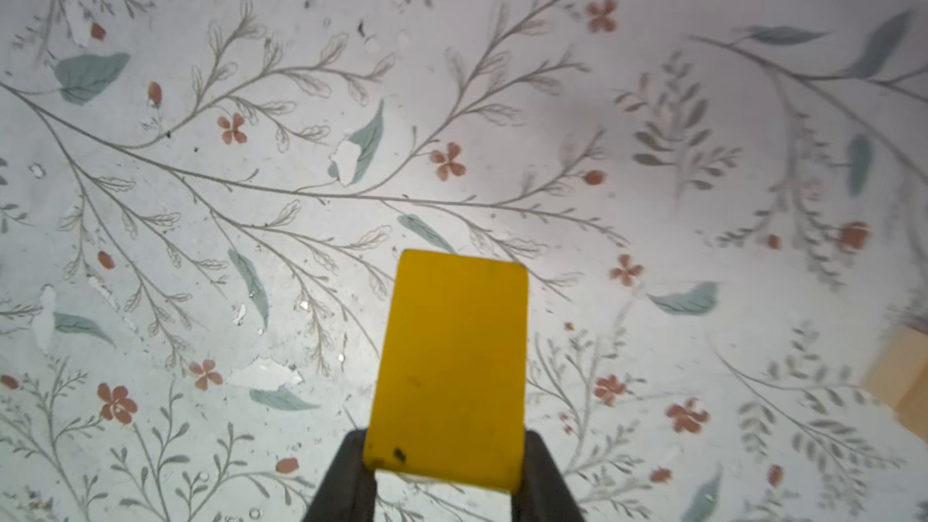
(1) Could you estimate how far the yellow block seen at (x=446, y=417) is from the camera?
Solution: 83 mm
(2) The yellow block seen at (x=446, y=417) — how wide is it in reality?
Solution: 28 mm
